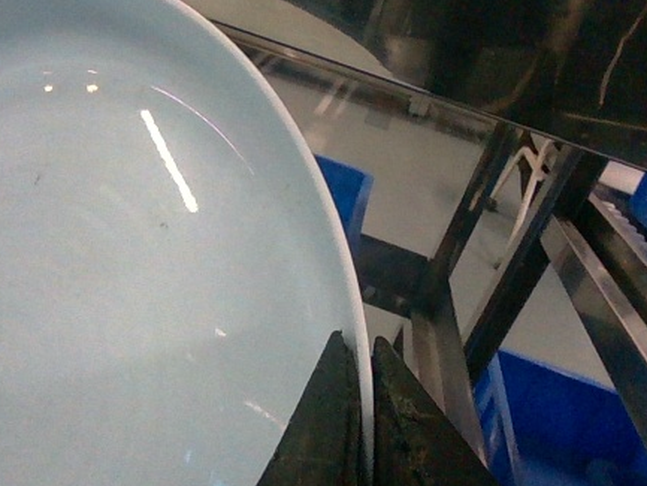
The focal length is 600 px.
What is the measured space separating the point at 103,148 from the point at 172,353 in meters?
0.048

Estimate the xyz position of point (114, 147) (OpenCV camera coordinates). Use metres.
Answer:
(-0.046, -0.021, 0.128)

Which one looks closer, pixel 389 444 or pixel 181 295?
pixel 389 444

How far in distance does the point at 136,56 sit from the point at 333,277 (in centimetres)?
6.7

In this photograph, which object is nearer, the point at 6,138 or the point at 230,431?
the point at 230,431

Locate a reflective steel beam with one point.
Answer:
[531, 11]

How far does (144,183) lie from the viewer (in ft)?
0.412

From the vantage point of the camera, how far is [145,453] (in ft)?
0.354

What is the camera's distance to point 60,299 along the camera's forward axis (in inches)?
5.01

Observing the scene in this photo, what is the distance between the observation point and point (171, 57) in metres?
0.117

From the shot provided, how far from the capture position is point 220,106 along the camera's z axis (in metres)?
0.115

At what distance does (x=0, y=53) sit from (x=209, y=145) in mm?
60

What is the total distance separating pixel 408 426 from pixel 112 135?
0.296 ft

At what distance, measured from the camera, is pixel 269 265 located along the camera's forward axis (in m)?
0.111

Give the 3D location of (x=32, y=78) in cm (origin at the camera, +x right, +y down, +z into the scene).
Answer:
(-6.8, -3.8, 13.5)

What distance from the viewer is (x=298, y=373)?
0.343 ft

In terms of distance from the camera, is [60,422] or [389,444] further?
[60,422]

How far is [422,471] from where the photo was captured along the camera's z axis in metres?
0.071
